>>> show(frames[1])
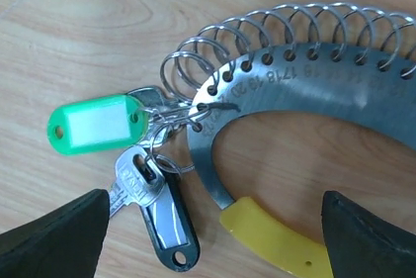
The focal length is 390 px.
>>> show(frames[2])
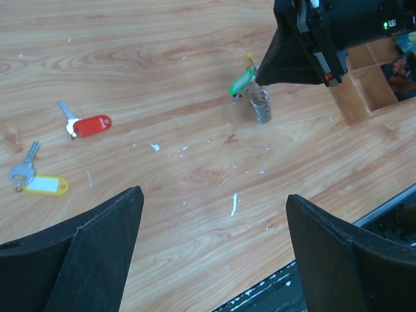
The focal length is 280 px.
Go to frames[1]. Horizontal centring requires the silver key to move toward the right.
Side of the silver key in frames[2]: left.
